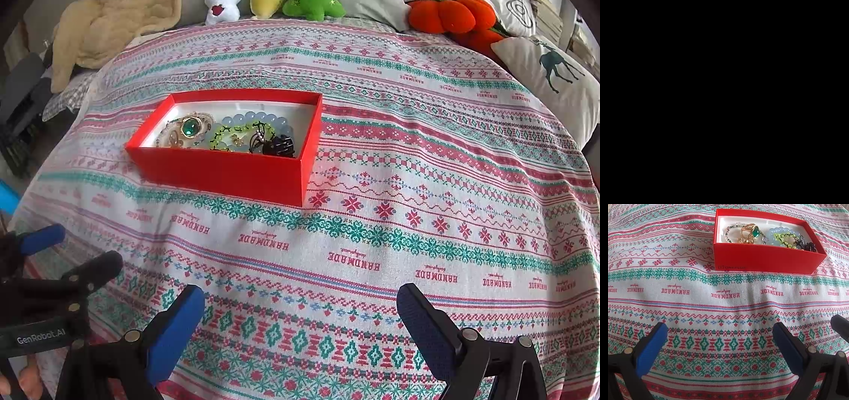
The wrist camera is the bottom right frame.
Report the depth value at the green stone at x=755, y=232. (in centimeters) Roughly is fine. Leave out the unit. 16
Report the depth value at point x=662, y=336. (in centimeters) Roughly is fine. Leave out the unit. 9
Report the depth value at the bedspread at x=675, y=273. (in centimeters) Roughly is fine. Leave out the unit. 16
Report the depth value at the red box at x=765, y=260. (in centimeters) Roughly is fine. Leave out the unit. 16
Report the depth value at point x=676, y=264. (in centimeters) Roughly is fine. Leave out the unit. 17
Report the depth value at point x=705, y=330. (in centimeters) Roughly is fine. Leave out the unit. 15
